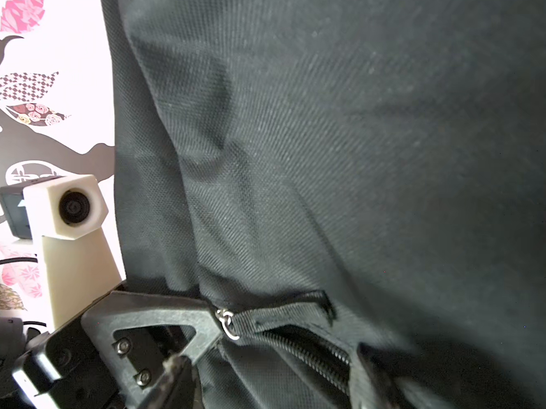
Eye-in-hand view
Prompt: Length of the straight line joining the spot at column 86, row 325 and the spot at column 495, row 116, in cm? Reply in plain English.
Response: The direct distance between the spot at column 86, row 325 and the spot at column 495, row 116 works out to 19.2cm.

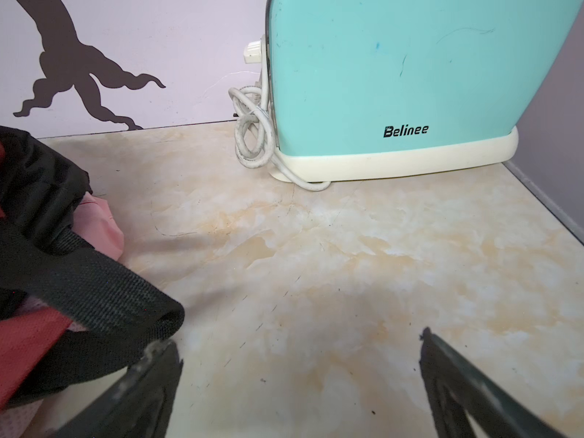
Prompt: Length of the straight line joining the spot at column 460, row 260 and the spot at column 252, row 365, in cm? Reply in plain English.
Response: The direct distance between the spot at column 460, row 260 and the spot at column 252, row 365 works out to 18.8cm.

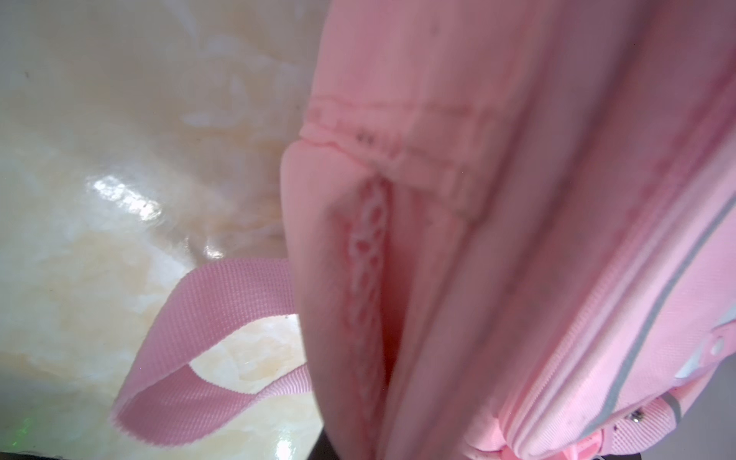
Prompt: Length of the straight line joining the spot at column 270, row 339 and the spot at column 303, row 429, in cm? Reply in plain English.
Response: The direct distance between the spot at column 270, row 339 and the spot at column 303, row 429 works out to 8.2cm.

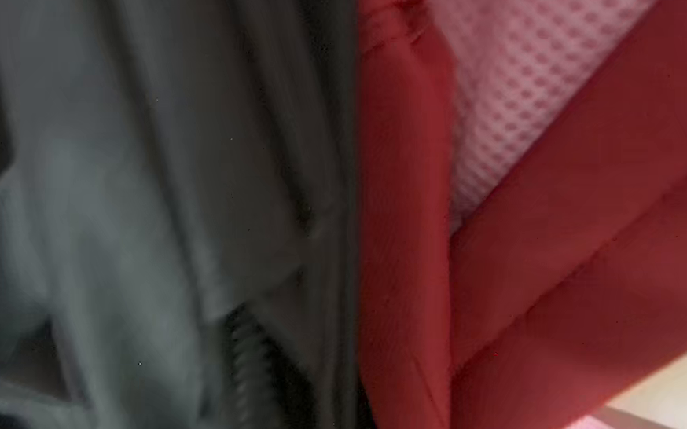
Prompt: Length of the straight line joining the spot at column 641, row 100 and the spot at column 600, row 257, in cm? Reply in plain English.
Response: The direct distance between the spot at column 641, row 100 and the spot at column 600, row 257 works out to 3.0cm.

